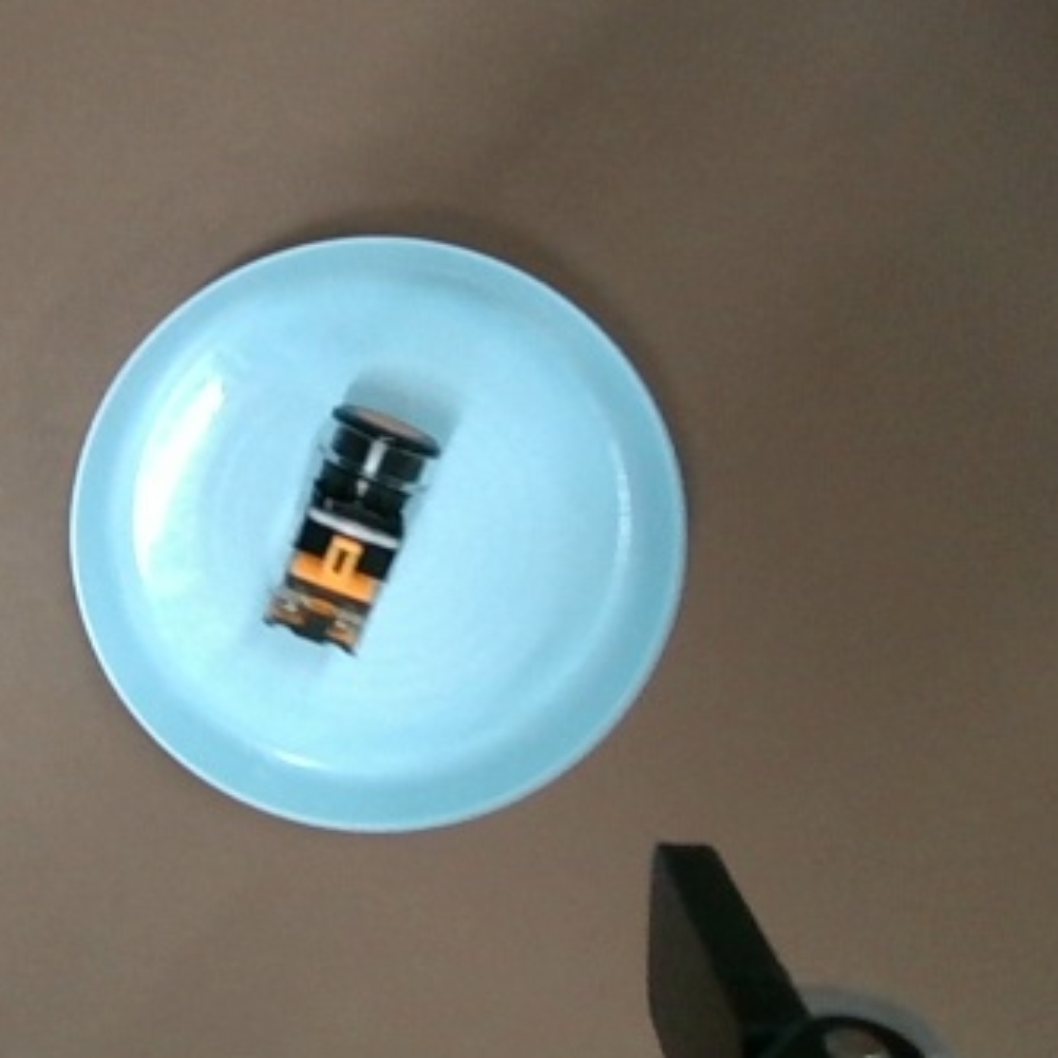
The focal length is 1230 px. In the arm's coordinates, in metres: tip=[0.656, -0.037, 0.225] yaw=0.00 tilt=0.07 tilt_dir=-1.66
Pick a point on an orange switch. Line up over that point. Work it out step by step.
Orange switch: at (353, 521)
Where the gripper would land: (336, 561)
Gap right in the image: about 0.005 m
Gap up in the image: about 0.012 m
Image right, in the arm's axes = (cos(yaw), sin(yaw)) = (cos(0.00), sin(0.00)) = (1.000, 0.000)
Image up, in the arm's axes = (-sin(yaw), cos(yaw)) = (0.000, 1.000)
Move = gap right * image right + gap up * image up = 0.005 * (1.000, 0.000) + 0.012 * (0.000, 1.000) = (0.005, 0.012) m
Target = tip + move = (0.656, -0.037) + (0.005, 0.012) = (0.661, -0.025) m
Length of the move = sqrt(0.005^2 + 0.012^2) = 0.013 m
Lined up already (within 0.02 m)? 0.013 < 0.02, so yes
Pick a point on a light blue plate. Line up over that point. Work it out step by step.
Light blue plate: at (536, 657)
Where the gripper would land: (336, 561)
Gap right in the image: about 0.062 m
Gap up in the image: about -0.041 m
Image right, in the arm's axes = (cos(yaw), sin(yaw)) = (cos(0.00), sin(0.00)) = (1.000, 0.000)
Image up, in the arm's axes = (-sin(yaw), cos(yaw)) = (0.000, 1.000)
Move = gap right * image right + gap up * image up = 0.062 * (1.000, 0.000) + (-0.041) * (0.000, 1.000) = (0.062, -0.041) m
Target = tip + move = (0.656, -0.037) + (0.062, -0.041) = (0.718, -0.078) m
Length of the move = sqrt(0.062^2 + (-0.041)^2) = 0.074 m
Lined up already (within 0.02 m)? 0.074 >= 0.02, so no
